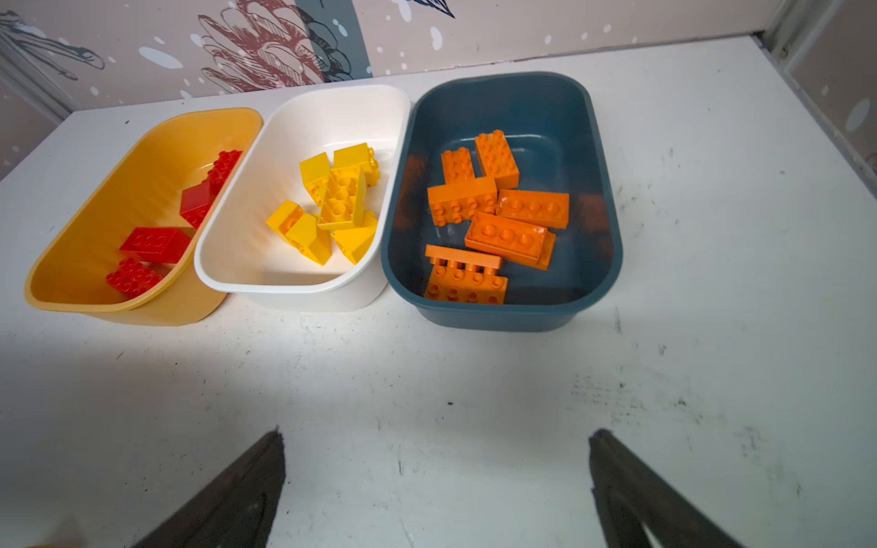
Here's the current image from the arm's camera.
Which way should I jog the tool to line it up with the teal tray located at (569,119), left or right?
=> right
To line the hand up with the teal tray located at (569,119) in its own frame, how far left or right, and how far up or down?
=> right 12.8 centimetres and up 7.7 centimetres
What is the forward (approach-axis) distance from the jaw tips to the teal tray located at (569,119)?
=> approximately 27.1 centimetres
